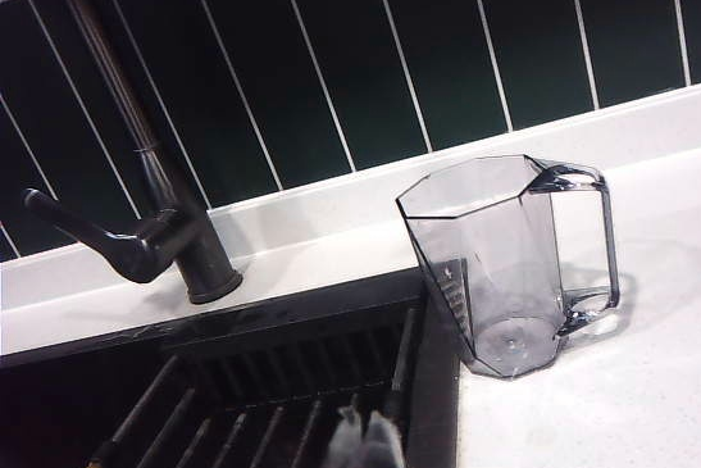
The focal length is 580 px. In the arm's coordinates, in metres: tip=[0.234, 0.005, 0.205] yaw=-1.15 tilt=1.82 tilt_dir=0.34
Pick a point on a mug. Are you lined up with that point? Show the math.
Mug: at (499, 275)
Going straight down, the gripper lands: below the image
Gap right in the image ≈ 0.030 m
Gap up in the image ≈ 0.182 m
Image right, in the arm's axes = (cos(yaw), sin(yaw)) = (cos(-1.15), sin(-1.15)) = (0.408, -0.913)
Image up, in the arm's axes = (-sin(yaw), cos(yaw)) = (0.913, 0.408)
Move = gap right * image right + gap up * image up = 0.030 * (0.408, -0.913) + 0.182 * (0.913, 0.408) = (0.178, 0.047) m
Target = tip + move = (0.234, 0.005) + (0.178, 0.047) = (0.412, 0.052) m
Distance to move = sqrt(0.178^2 + 0.047^2) = 0.184 m
Lined up (within 0.02 m)? 0.184 >= 0.02, so no
